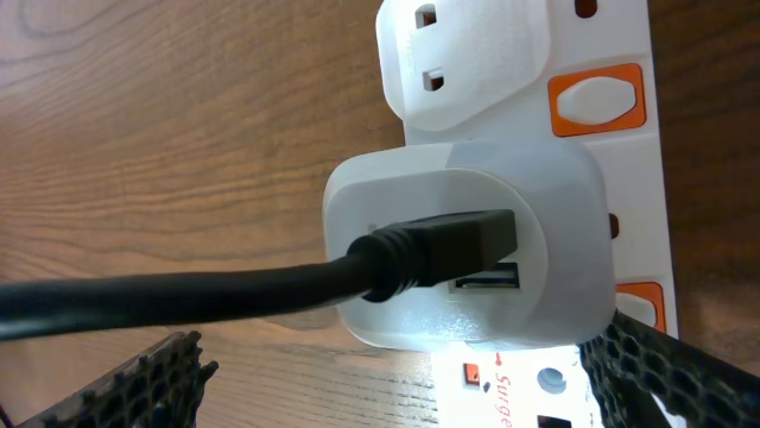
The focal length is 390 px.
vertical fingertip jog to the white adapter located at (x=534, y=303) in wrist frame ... up by 25 millimetres
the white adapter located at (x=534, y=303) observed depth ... 73 millimetres
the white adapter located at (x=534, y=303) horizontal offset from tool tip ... right by 31 millimetres
